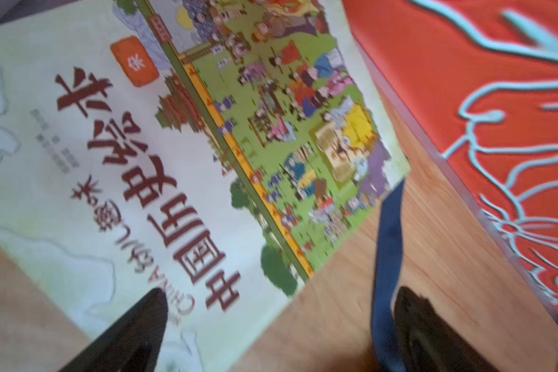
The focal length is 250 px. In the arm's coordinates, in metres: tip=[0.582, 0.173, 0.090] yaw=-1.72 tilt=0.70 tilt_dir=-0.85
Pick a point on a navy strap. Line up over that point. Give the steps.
Navy strap: at (388, 253)
Where the gripper would land: (227, 258)
Error right in the image ≈ 0.145 m
Error up in the image ≈ -0.019 m (as if seen from straight overhead; perspective puts the point's pixel above the landing spot)
Image right, in the arm's axes = (cos(yaw), sin(yaw)) = (cos(-1.72), sin(-1.72)) = (-0.149, -0.989)
Image up, in the arm's axes = (-sin(yaw), cos(yaw)) = (0.989, -0.149)
Move = error right × image right + error up × image up = 0.145 × (-0.149, -0.989) + (-0.019) × (0.989, -0.149) = (-0.040, -0.141) m
Target = tip + move = (0.582, 0.173) + (-0.040, -0.141) = (0.542, 0.032) m
Distance to move = √((-0.040)² + (-0.141)²) = 0.147 m
Lined up before moving (within 0.02 m)? 0.147 ≥ 0.02, so no
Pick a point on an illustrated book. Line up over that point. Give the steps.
Illustrated book: at (150, 140)
Where the gripper would land: (227, 258)
Error right in the image ≈ -0.043 m
Error up in the image ≈ 0.063 m
Image right, in the arm's axes = (cos(yaw), sin(yaw)) = (cos(-1.72), sin(-1.72)) = (-0.149, -0.989)
Image up, in the arm's axes = (-sin(yaw), cos(yaw)) = (0.989, -0.149)
Move = error right × image right + error up × image up = -0.043 × (-0.149, -0.989) + 0.063 × (0.989, -0.149) = (0.069, 0.033) m
Target = tip + move = (0.582, 0.173) + (0.069, 0.033) = (0.651, 0.206) m
Distance to move = √(0.069² + 0.033²) = 0.076 m
Lined up before moving (within 0.02 m)? 0.076 ≥ 0.02, so no
